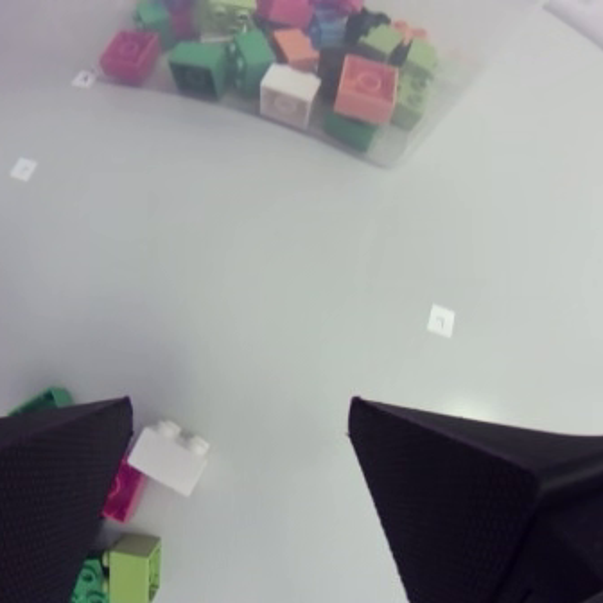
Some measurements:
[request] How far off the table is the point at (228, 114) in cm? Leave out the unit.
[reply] 0
